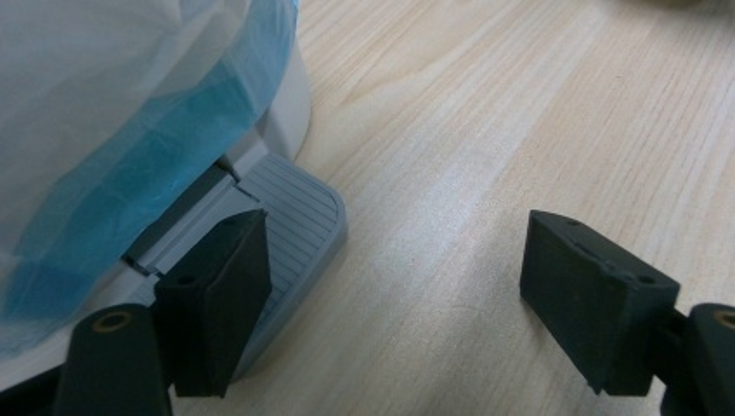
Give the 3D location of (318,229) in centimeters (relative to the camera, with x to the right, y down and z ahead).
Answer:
(-1.5, 0.7, 11.6)

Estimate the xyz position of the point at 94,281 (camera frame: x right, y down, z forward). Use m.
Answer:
(-0.067, 0.018, 0.092)

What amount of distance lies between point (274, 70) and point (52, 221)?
64 millimetres

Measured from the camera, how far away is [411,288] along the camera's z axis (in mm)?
113

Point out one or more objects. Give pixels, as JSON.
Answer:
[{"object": "bin", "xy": [130, 130]}]

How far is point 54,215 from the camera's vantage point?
7.2cm

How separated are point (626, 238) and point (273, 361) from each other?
111mm

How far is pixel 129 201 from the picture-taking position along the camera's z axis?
0.090 meters

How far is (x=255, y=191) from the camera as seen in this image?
4.81 inches

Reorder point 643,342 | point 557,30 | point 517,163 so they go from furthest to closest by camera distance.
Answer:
point 557,30 > point 517,163 > point 643,342

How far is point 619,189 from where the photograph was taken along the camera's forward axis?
0.398 feet

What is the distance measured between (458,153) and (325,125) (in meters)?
0.055

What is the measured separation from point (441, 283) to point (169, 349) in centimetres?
7.4

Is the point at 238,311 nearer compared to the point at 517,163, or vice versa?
the point at 238,311

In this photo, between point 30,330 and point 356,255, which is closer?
point 30,330

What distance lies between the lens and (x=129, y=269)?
0.091 metres

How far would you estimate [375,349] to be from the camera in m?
0.105

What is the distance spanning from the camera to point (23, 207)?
6.3cm
